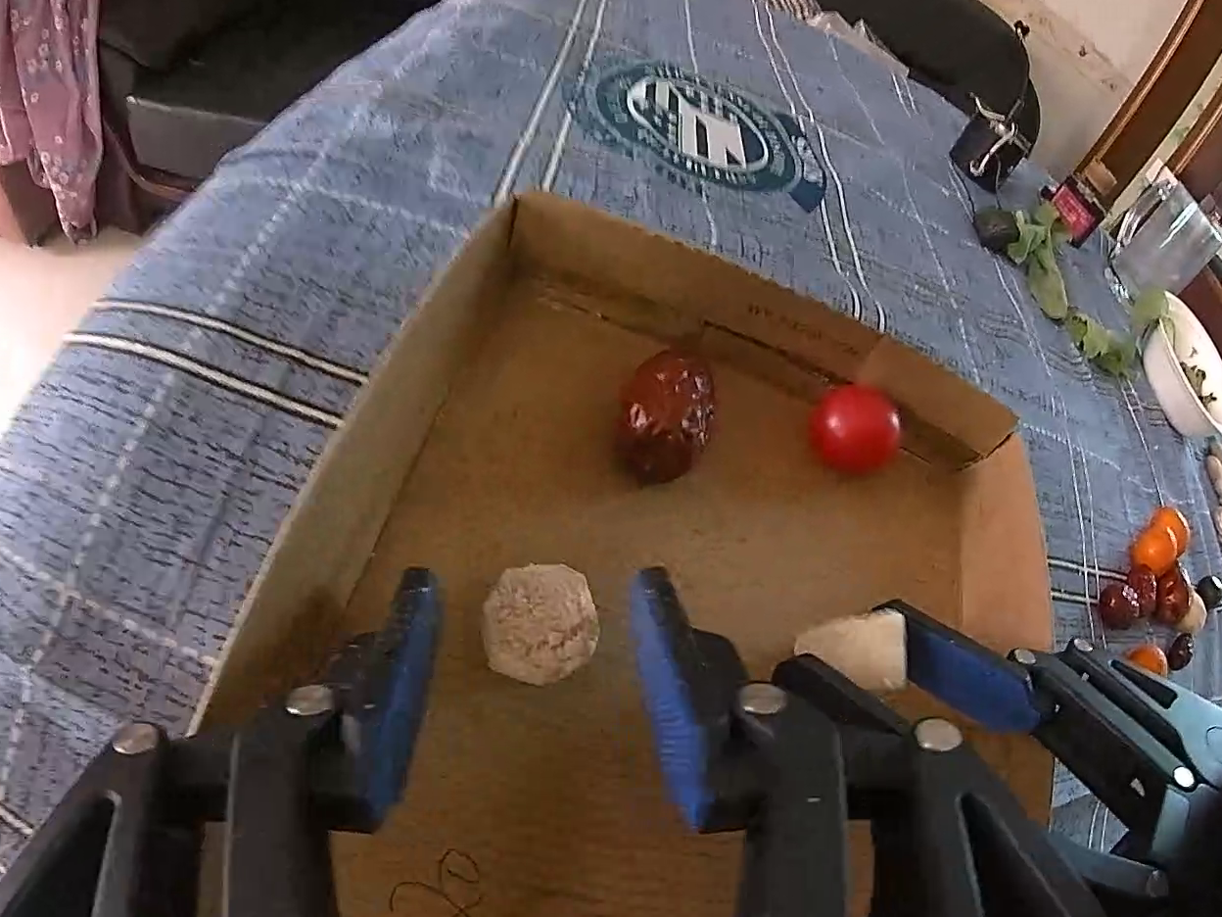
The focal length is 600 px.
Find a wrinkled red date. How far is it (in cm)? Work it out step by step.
Pixel: (666, 414)
Edge pixels: (658, 484), (673, 349)
Size in the image = sqrt((673 - 658)**2 + (484 - 349)**2) = 136 px
Real size ~ 3.8 cm
Distance from the camera = focal length * real size / size in the image = 600 * 3.8 / 136 = 16.8 cm
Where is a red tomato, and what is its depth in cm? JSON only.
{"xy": [854, 428], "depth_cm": 17.0}
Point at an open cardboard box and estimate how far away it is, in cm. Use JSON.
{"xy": [366, 475], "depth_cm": 12.9}
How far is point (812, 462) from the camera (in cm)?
18.4
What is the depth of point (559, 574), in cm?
12.9
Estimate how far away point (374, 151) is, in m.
0.21
